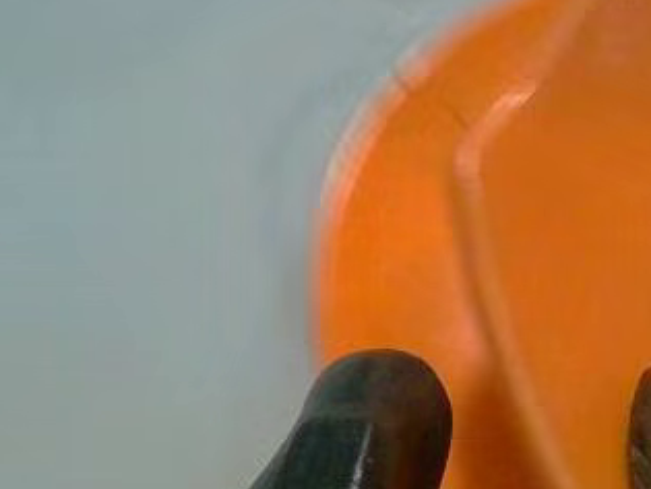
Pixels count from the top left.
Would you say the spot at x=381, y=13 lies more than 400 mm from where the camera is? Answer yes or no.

no

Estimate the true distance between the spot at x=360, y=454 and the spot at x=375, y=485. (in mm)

It comes to 3 mm.

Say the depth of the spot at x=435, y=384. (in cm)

I'd say 9.1 cm.

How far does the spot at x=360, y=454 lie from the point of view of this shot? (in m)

Somewhere near 0.072 m.

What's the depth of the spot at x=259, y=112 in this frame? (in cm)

Maybe 22.4 cm.

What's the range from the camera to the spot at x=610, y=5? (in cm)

I'd estimate 12.0 cm.

